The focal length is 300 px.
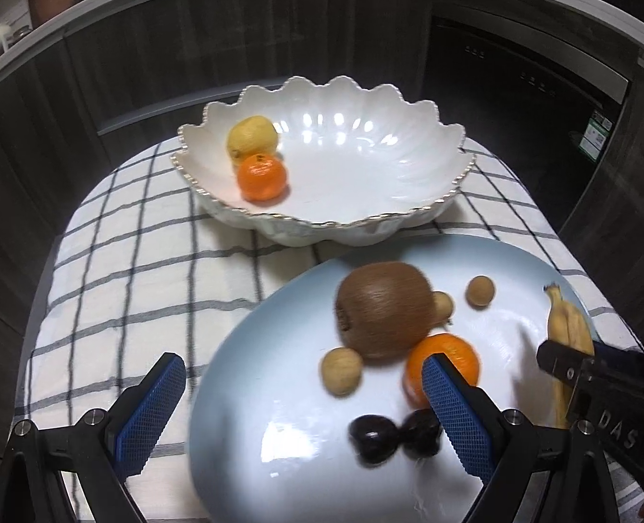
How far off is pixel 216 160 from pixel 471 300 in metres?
0.274

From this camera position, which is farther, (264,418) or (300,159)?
(300,159)

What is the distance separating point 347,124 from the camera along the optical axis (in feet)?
1.166

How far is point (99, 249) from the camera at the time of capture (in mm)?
245

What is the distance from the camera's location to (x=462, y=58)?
563 mm

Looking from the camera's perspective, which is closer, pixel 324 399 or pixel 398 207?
pixel 324 399

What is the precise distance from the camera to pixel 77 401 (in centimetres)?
14.7

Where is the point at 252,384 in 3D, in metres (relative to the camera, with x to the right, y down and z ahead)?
(-0.041, 0.075, 0.164)

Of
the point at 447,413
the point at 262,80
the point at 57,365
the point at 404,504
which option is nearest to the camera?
the point at 447,413

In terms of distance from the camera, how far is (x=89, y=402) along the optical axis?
5.88 inches

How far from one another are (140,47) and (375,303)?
82.4 centimetres

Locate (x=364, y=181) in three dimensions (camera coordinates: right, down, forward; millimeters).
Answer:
(45, -83, 297)

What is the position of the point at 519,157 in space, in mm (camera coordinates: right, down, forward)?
(440, -232, 518)

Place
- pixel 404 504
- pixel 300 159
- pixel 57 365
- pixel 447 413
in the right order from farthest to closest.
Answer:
pixel 300 159, pixel 57 365, pixel 404 504, pixel 447 413

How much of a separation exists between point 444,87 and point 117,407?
91.6cm

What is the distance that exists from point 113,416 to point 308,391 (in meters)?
0.127

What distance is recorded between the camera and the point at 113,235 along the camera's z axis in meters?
0.257

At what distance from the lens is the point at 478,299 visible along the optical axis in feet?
0.653

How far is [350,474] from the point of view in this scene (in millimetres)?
136

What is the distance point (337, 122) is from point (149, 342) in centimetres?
33.2

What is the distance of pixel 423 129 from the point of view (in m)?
0.303

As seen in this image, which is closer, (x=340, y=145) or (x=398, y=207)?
(x=398, y=207)

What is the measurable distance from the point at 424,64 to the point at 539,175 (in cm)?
50.3
